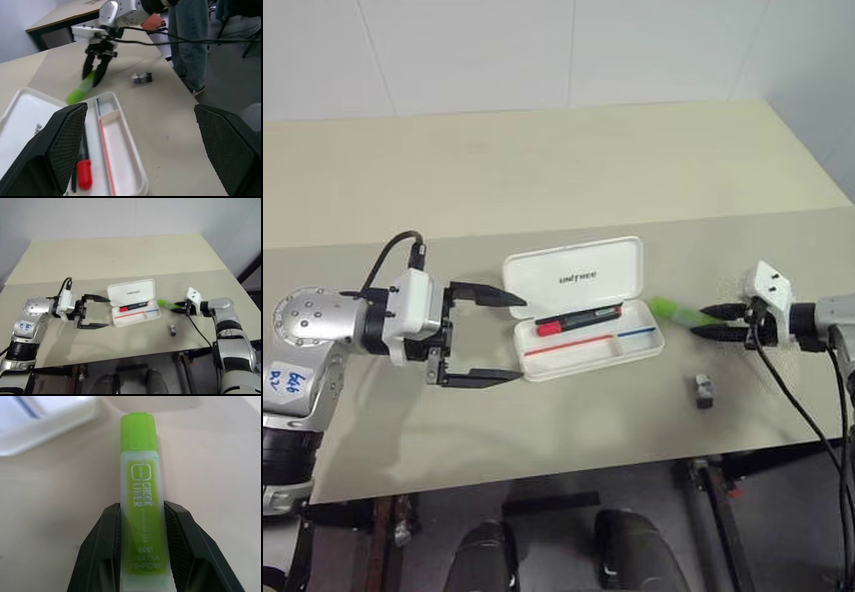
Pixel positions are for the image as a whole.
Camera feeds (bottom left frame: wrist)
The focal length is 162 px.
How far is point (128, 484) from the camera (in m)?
0.088
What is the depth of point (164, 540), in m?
0.079
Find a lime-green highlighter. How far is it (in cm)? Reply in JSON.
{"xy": [142, 482], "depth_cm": 8.8}
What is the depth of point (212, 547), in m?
0.061
